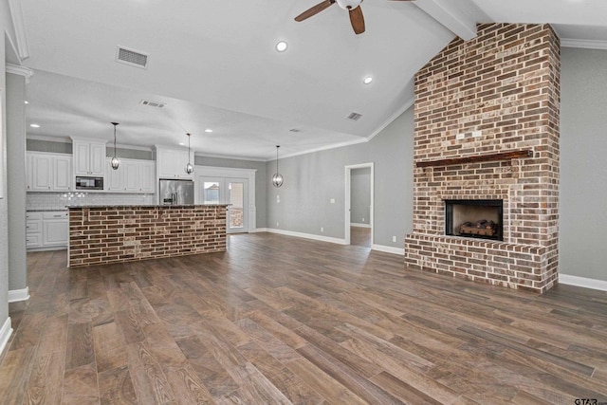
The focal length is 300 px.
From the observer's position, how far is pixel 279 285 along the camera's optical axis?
385cm

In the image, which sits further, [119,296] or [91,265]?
[91,265]

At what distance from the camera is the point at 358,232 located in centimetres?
1009

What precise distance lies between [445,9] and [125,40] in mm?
3567

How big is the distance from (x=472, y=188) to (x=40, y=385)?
16.0 ft

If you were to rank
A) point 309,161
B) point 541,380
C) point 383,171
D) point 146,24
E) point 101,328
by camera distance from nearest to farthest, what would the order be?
point 541,380
point 101,328
point 146,24
point 383,171
point 309,161

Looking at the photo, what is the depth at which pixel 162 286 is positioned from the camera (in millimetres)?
3766

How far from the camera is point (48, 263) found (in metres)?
5.15

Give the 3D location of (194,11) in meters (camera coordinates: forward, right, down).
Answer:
(3.09, -1.11, -1.95)

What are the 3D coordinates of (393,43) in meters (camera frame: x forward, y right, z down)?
(4.06, 1.20, -2.14)

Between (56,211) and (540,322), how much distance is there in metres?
8.58

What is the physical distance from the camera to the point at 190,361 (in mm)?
2027

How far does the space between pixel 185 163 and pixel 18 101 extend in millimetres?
5423

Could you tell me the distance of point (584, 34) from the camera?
3.68 metres

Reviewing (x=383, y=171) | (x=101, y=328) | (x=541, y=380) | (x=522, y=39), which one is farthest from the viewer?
(x=383, y=171)

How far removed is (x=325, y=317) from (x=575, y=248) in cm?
348

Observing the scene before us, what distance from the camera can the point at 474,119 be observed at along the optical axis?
4273 millimetres

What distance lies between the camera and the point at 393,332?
2.48m

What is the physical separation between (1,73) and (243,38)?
2198mm

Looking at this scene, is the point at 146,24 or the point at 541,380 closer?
the point at 541,380

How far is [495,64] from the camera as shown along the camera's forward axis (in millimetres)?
4074

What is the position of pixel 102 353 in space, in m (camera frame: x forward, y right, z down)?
(2.14, -1.42, 1.07)
